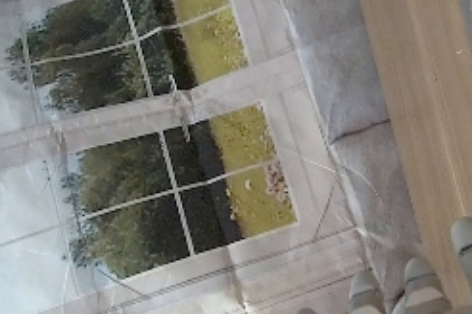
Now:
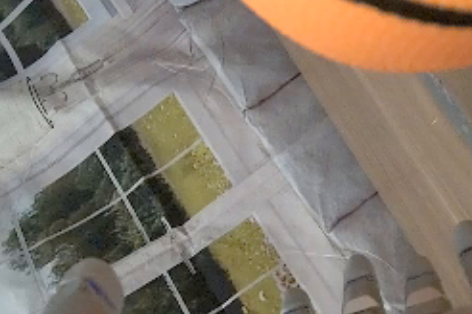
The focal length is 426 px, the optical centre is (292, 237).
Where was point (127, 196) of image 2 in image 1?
[140, 41]
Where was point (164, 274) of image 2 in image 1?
[158, 133]
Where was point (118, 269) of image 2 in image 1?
[115, 112]
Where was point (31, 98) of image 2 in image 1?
out of view
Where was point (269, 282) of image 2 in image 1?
[259, 173]
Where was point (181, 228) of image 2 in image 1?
[186, 93]
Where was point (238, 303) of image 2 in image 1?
[224, 184]
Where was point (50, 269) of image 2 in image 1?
[49, 90]
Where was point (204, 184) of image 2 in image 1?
[220, 55]
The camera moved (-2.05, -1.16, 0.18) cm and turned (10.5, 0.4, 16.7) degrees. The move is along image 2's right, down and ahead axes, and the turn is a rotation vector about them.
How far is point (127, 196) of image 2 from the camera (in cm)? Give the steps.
In image 1: (140, 41)
Lens distortion: small, but non-square pixels can throw off triangulation
Depth by eye ≈ 55.4 cm
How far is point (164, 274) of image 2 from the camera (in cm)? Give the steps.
In image 1: (158, 133)
Lens distortion: small, but non-square pixels can throw off triangulation
Depth by eye ≈ 51.6 cm
